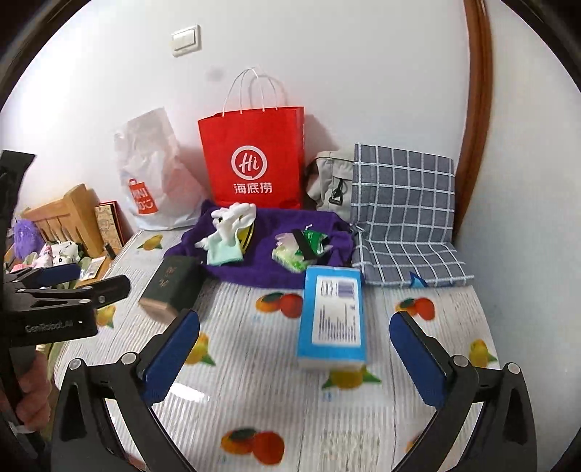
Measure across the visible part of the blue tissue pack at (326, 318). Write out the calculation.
Actual span: about 9.0 cm
Edges: (300, 316), (365, 321)
Span in the image = sqrt((365 - 300)^2 + (321 - 316)^2) = 65 px
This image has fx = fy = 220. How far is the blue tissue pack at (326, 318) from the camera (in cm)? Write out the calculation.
Distance = focal length * actual span / span in the image = 220 * 9.0 / 65 = 30.5 cm
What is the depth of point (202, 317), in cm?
36.0
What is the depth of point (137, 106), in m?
0.47
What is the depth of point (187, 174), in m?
0.51
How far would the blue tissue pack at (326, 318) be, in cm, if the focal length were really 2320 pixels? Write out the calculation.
Distance = focal length * actual span / span in the image = 2320 * 9.0 / 65 = 321.2 cm
